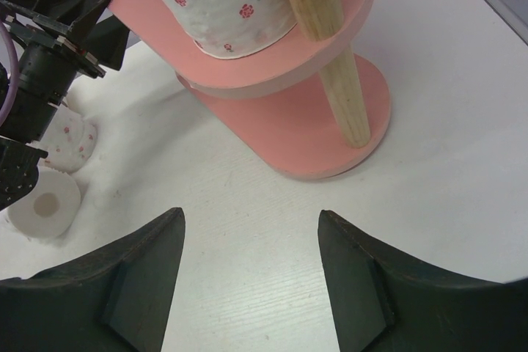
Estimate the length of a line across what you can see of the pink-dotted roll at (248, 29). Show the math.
Actual size ≈ 7.9 cm
Endpoints: (183, 29), (290, 29)
Size in pixels = 290 − 183 = 107 px
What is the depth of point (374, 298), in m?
0.079
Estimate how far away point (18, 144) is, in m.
0.350
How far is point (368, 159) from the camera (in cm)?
37.1
